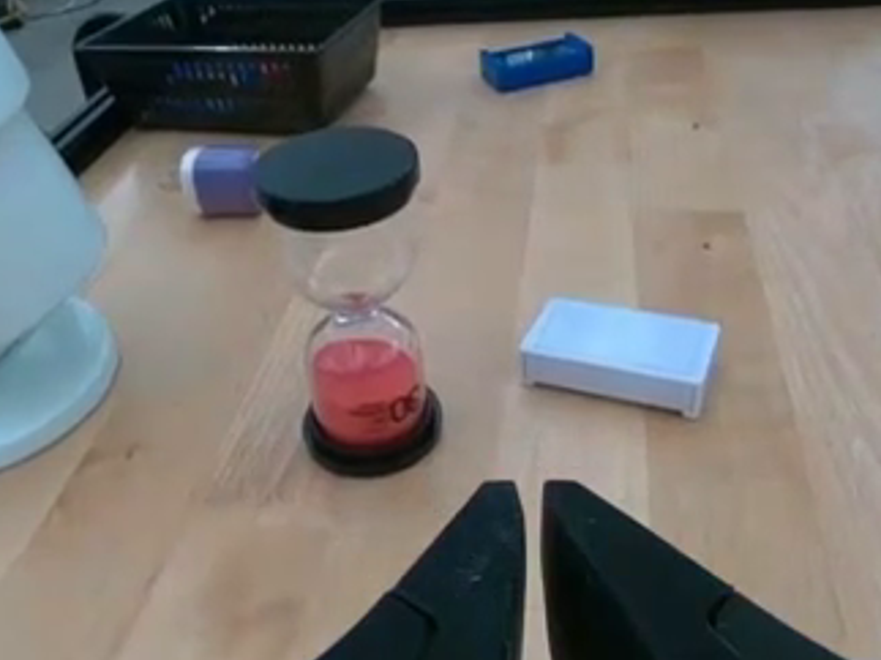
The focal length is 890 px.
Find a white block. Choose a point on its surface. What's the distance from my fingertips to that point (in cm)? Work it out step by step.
Where the fingertips would meet: at (522, 510), depth ≈ 11.0 cm
White block: at (620, 358), depth ≈ 28.9 cm
Forward = object depth − fingertip depth = 28.9 − 11.0 = 17.9 cm
Right of the fingertips ≈ 4.9 cm
Down from the fingertips ≈ -1.8 cm
Straight-line distance = √(forward² + right² + down²) = √(17.9² + 4.9² + (-1.8)²) = 18.6 cm
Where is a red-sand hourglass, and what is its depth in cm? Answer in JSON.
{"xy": [353, 304], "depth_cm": 25.5}
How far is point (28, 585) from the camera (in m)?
0.256
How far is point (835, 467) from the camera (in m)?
0.263
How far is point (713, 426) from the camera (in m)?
0.282
